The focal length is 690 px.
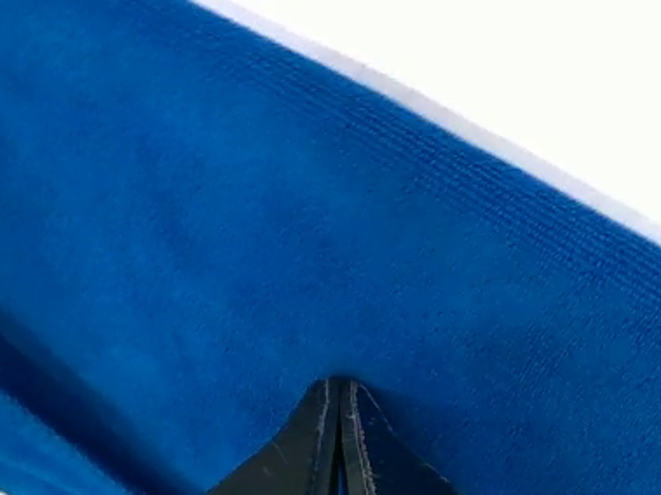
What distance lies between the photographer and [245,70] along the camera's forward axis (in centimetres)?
13.7

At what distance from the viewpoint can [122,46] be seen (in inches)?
5.70

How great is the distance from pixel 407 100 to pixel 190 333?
0.226ft

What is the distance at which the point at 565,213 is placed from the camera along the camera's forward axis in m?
0.123

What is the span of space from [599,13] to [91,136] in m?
0.103

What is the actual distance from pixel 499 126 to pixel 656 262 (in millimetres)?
37

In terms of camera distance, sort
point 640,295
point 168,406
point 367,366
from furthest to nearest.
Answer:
point 168,406 > point 367,366 > point 640,295

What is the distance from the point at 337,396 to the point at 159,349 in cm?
5.0

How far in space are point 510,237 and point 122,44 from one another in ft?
0.285

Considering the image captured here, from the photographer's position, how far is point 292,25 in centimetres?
13.7

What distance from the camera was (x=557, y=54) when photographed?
0.122 m

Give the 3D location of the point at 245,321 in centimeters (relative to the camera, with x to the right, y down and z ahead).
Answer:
(-1.8, 1.6, 14.8)

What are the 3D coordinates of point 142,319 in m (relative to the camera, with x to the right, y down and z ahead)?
(-0.043, 0.017, 0.157)

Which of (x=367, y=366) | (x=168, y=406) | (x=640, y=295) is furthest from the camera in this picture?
(x=168, y=406)

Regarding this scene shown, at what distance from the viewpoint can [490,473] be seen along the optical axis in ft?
0.442

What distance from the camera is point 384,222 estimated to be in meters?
0.133

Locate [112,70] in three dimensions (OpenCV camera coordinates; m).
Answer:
(-0.045, -0.036, 0.146)

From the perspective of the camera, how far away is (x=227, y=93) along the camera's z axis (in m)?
0.139

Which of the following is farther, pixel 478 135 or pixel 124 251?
pixel 124 251

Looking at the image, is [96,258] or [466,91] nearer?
[466,91]

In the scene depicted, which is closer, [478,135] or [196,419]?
[478,135]

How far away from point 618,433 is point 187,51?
0.112m

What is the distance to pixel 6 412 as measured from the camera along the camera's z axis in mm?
174
